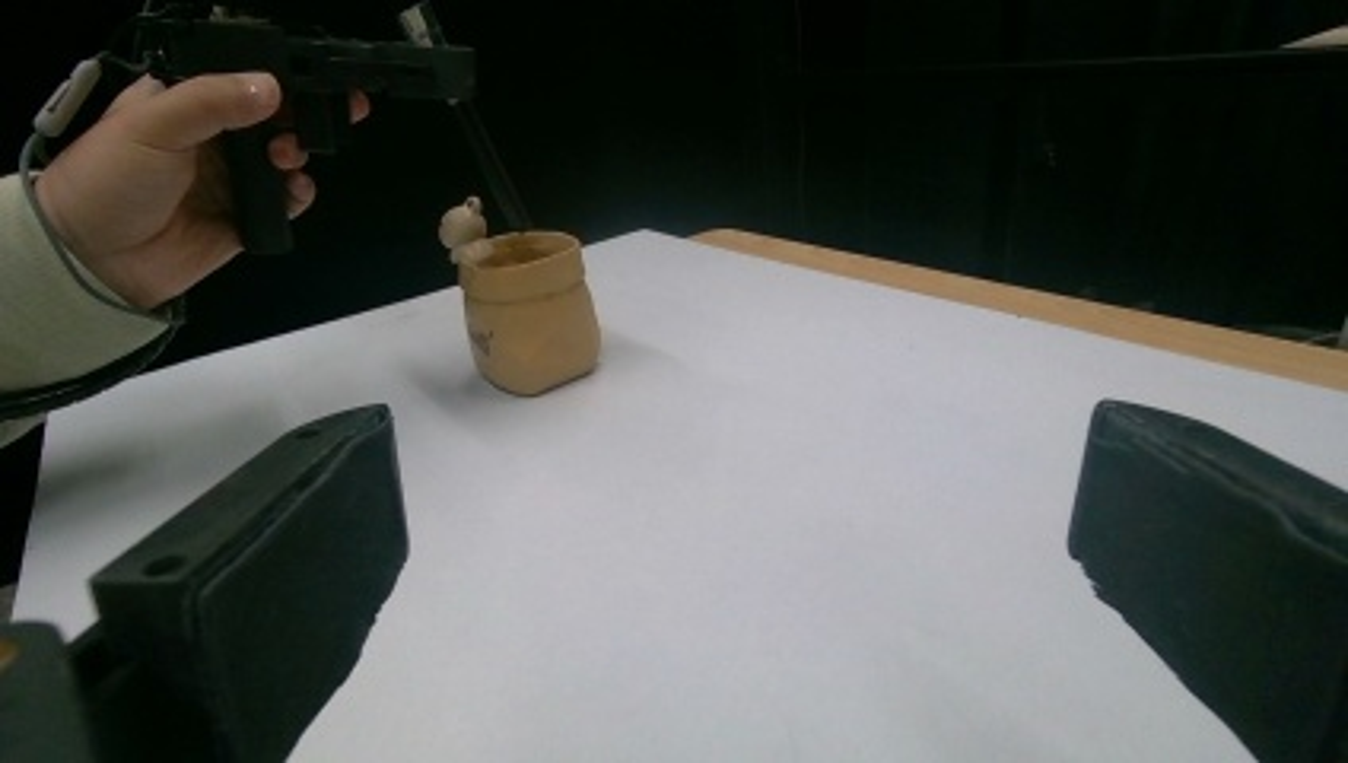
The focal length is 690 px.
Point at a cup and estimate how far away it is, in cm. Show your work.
Position in the image: (532, 316)
Opposite edges: (469, 327), (590, 298)
Size in pixels = √((590 − 469)² + (327 − 298)²) = 124 px
True size ≈ 7.0 cm
Depth = focal length × true size / size in pixels = 690 × 7.0 / 124 = 39.0 cm
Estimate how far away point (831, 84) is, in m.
1.415
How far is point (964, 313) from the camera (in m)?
0.443
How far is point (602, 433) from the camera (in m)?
0.355
